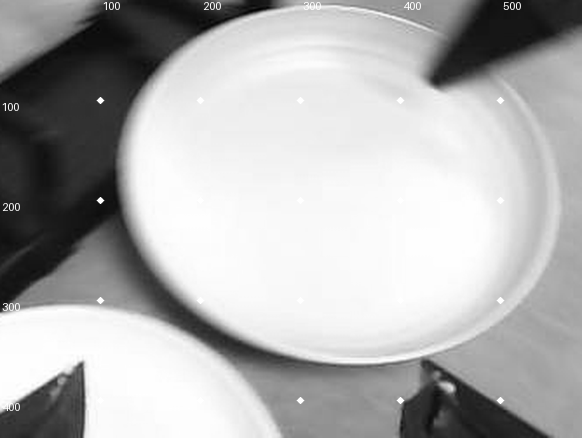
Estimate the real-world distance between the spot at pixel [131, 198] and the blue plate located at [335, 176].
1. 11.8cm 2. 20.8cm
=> 1
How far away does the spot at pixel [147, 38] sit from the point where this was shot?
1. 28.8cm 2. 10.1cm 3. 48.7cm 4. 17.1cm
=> 3
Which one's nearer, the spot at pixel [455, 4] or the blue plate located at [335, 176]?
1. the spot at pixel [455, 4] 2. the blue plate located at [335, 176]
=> 2
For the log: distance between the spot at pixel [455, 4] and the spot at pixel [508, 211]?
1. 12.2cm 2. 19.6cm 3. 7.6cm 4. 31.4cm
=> 2
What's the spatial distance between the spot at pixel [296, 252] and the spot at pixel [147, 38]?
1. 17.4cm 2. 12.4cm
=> 1
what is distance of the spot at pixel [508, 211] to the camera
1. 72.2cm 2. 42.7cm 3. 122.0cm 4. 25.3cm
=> 2
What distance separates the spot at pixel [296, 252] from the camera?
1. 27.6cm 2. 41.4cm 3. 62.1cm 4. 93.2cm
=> 2
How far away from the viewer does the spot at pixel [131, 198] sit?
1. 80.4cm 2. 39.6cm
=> 2
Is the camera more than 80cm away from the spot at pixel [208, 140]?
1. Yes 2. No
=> 2
